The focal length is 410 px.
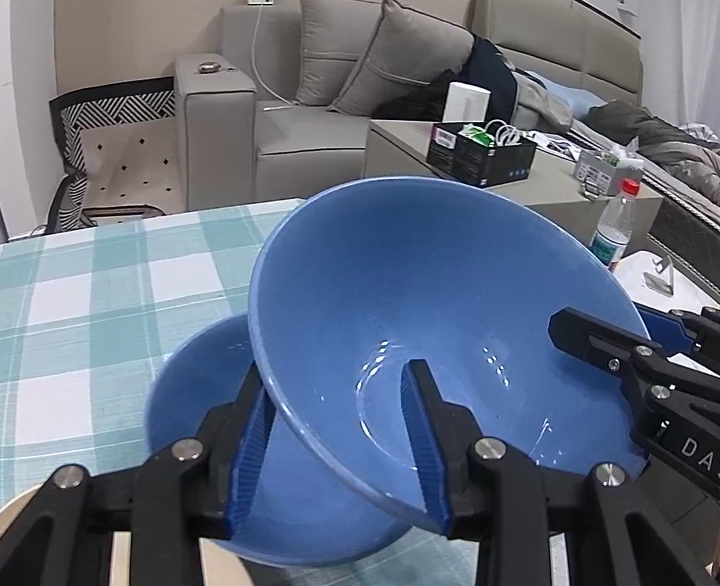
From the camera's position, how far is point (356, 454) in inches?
5.79

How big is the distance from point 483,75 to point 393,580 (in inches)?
58.77

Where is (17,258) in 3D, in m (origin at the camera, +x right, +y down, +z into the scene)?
(-0.449, -0.036, 0.396)

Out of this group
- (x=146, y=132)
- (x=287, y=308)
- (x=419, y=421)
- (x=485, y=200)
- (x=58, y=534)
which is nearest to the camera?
(x=58, y=534)

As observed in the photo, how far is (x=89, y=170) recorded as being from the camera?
1.426 metres

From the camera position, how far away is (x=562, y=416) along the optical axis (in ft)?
0.521

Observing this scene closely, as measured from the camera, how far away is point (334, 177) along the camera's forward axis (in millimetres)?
1121

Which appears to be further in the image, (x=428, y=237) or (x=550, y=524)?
(x=428, y=237)

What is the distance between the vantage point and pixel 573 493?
6.9cm

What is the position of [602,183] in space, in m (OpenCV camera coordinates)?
(0.516, -0.221, 0.734)

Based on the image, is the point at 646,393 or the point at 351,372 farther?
the point at 351,372

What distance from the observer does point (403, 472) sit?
0.512ft

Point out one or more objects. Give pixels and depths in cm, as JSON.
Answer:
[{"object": "bench", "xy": [10, 315], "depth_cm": 32.8}, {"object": "smaller blue bowl", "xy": [210, 388], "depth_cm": 24.3}]

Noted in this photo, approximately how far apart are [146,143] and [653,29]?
3626 mm

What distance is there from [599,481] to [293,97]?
1662 mm

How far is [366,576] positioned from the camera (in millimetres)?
224

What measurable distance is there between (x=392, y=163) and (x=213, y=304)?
55.0cm

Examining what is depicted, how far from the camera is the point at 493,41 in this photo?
5.533ft
